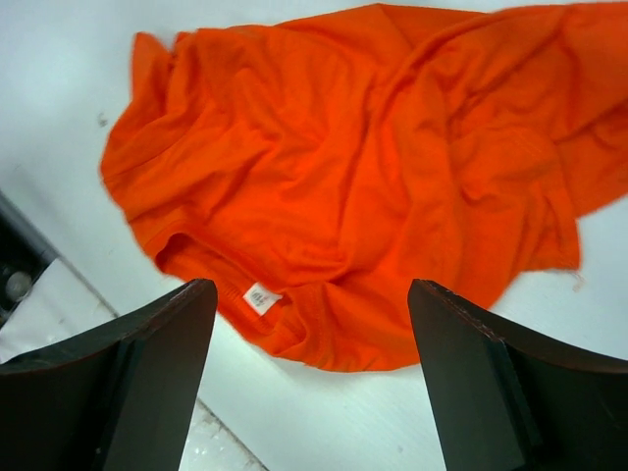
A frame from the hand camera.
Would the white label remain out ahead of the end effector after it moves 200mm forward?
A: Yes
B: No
B
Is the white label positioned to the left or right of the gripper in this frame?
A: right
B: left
B
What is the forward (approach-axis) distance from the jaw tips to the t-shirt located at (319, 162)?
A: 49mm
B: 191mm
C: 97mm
B
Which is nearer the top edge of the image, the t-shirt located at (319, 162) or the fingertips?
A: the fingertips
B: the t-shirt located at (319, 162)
B
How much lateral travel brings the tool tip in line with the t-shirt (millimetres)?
Right 6mm
